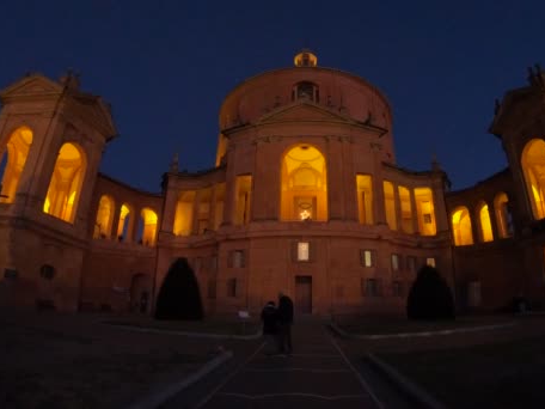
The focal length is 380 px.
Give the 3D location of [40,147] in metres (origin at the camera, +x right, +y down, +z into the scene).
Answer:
(-18.22, -4.48, 31.85)

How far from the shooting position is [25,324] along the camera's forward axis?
16.4 metres

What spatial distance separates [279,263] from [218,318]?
641 cm

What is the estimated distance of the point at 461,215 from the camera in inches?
1716

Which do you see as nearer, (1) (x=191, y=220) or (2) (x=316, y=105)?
(2) (x=316, y=105)

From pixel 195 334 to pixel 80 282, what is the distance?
981 inches

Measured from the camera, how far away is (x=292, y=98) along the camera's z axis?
43547mm

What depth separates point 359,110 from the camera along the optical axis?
44.2 m

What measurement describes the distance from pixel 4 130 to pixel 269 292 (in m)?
25.0

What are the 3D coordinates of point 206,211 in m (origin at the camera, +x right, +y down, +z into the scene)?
(-7.39, 0.74, 44.10)

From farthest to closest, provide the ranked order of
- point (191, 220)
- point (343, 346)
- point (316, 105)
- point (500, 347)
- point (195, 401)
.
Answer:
point (191, 220) → point (316, 105) → point (343, 346) → point (500, 347) → point (195, 401)

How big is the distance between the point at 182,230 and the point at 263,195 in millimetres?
15061

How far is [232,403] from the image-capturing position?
6.51 meters

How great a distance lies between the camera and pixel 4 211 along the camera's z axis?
29.8 m

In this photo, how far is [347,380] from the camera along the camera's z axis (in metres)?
8.40

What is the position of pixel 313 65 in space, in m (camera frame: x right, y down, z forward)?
(5.35, -17.87, 49.07)

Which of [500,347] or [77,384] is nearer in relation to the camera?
[77,384]

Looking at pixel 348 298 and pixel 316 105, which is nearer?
pixel 348 298

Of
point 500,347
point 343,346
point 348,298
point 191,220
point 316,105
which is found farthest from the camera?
point 191,220

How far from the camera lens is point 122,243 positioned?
4119 cm

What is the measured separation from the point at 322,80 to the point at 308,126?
1154 centimetres

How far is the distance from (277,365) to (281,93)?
37642mm

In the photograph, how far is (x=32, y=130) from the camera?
32.8m
